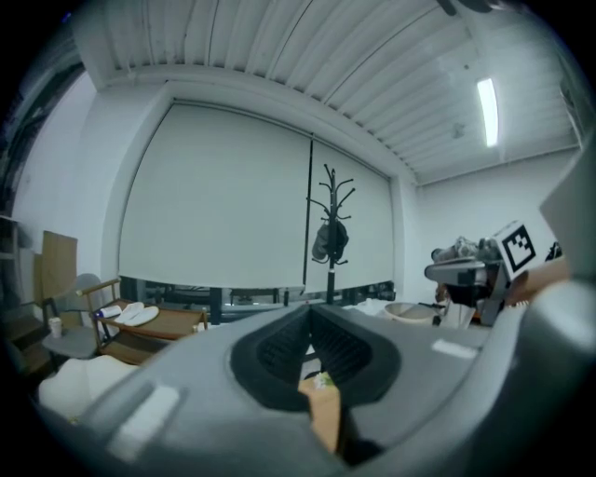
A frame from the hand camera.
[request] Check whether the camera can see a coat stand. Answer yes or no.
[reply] Yes.
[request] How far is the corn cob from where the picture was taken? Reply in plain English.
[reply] I can't tell, because I don't see any corn cob.
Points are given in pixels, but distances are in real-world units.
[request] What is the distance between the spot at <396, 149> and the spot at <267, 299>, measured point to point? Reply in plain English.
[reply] The distance is about 11.0 feet.
